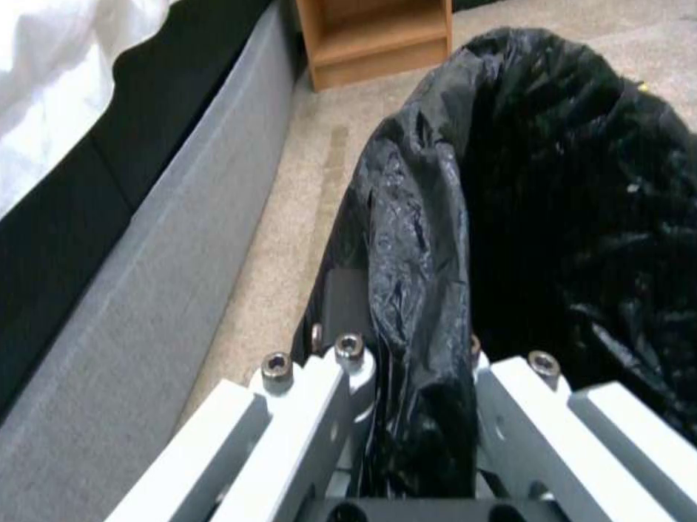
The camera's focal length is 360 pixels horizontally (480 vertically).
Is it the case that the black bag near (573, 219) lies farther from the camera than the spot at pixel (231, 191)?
No
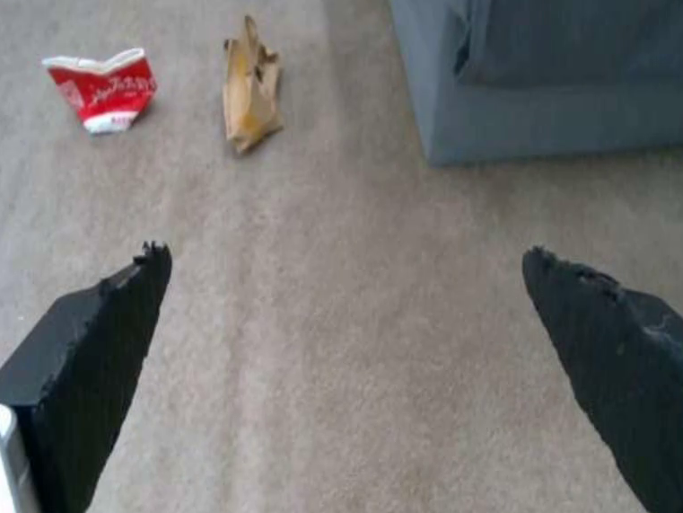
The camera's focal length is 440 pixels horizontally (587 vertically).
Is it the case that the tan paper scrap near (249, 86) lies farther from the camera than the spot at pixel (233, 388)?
Yes
